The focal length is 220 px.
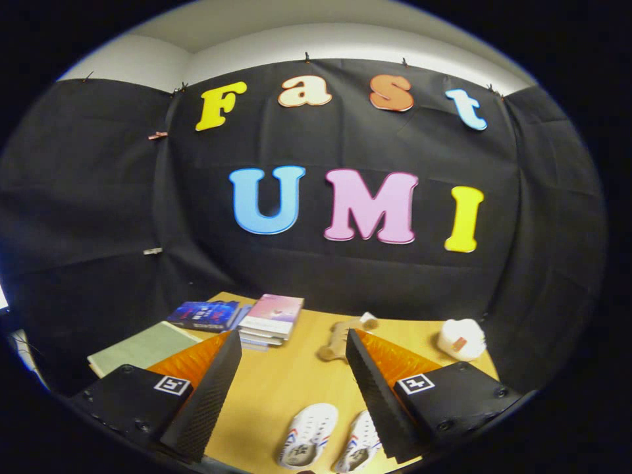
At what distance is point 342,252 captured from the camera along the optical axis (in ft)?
2.89

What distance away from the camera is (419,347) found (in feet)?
1.90

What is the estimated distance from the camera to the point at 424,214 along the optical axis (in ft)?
2.60

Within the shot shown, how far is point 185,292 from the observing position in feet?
3.54

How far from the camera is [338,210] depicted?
0.86 m

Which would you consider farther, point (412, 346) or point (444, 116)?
point (444, 116)

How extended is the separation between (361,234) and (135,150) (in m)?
1.37

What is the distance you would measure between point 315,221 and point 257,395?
29.06 inches

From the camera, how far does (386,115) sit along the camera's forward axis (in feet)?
2.43

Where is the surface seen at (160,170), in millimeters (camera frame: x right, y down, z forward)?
(-931, -479, 1005)

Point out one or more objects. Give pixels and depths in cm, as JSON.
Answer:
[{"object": "wooden table", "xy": [280, 388], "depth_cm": 41.7}, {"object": "green folder", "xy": [145, 347], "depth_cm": 35.4}, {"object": "dark blue book", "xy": [204, 315], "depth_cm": 67.3}]

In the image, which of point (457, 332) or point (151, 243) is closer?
point (457, 332)

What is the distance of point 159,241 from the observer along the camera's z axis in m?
1.03

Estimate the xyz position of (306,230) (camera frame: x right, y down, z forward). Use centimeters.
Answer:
(-3.9, -3.3, 89.8)

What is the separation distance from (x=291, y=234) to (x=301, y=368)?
0.60m

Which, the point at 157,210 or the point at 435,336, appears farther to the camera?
the point at 157,210

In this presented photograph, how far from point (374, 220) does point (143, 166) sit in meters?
1.32

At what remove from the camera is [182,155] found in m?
0.99
